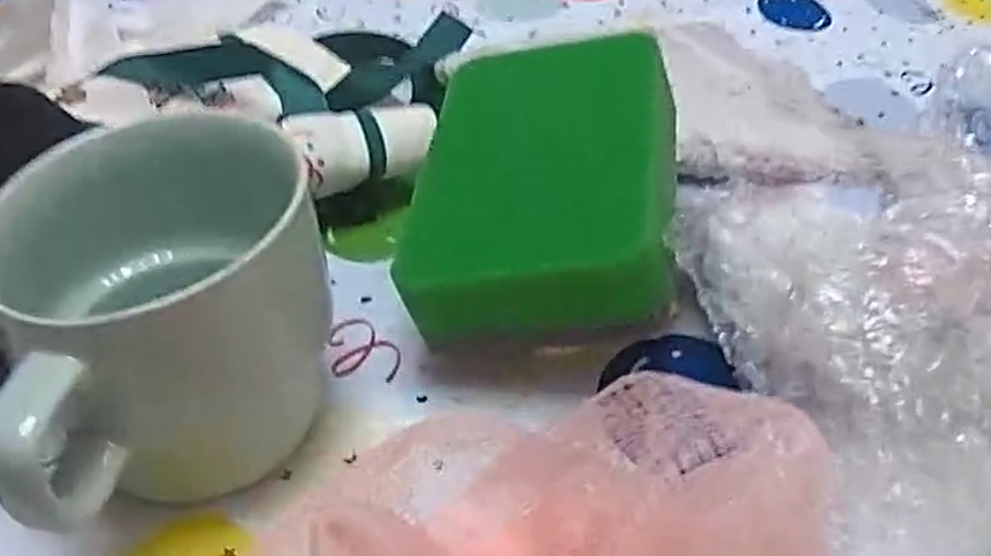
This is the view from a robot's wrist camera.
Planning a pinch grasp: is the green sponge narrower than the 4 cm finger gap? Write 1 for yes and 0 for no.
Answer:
0
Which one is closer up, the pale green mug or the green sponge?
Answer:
pale green mug
